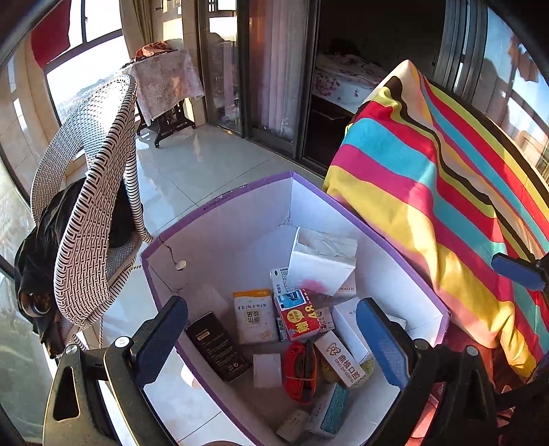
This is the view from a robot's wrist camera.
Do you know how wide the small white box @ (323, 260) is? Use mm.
65 millimetres

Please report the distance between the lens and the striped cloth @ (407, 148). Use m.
0.232 metres

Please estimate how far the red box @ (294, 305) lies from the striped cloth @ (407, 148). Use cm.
26.1 centimetres

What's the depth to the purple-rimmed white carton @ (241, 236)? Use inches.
12.7 inches

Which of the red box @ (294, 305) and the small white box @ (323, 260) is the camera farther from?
The red box

